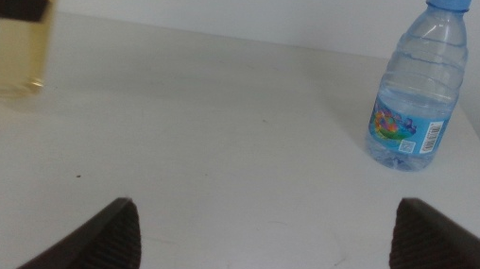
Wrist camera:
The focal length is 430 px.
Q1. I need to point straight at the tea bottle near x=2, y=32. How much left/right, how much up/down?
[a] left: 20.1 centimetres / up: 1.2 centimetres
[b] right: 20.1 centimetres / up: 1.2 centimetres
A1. a

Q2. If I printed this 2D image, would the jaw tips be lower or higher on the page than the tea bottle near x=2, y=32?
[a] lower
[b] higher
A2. a

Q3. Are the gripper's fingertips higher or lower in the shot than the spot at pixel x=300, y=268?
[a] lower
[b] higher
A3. b

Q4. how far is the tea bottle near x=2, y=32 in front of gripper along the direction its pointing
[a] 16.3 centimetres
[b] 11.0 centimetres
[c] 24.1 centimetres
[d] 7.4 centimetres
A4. c

